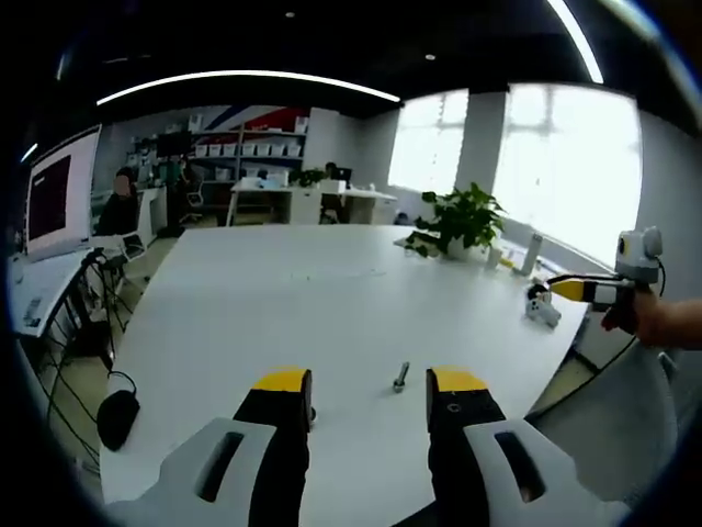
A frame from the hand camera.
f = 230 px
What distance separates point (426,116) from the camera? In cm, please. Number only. 342.6
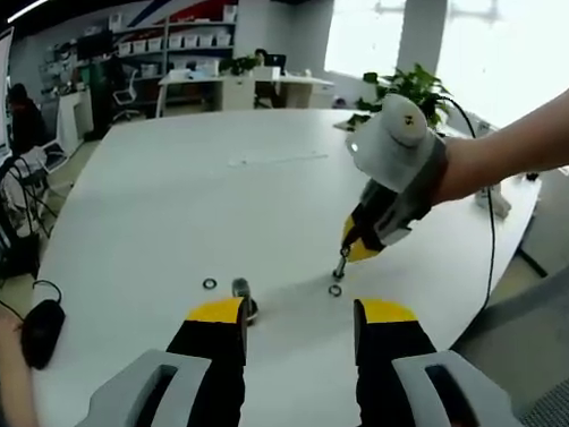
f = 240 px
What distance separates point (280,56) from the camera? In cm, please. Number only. 323.3
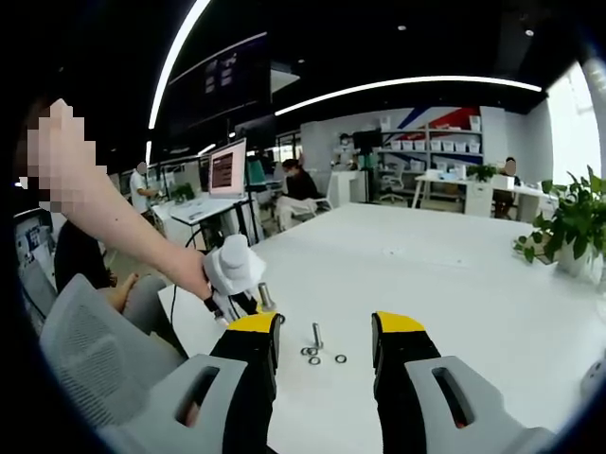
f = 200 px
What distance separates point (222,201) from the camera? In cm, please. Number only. 79.2
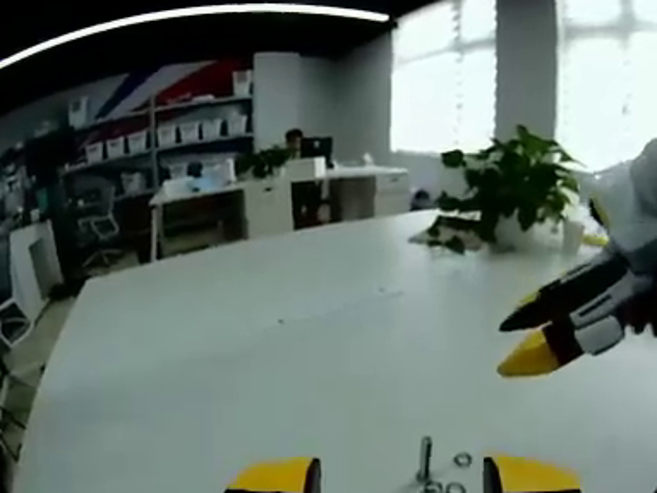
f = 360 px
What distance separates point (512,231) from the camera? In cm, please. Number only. 94.8
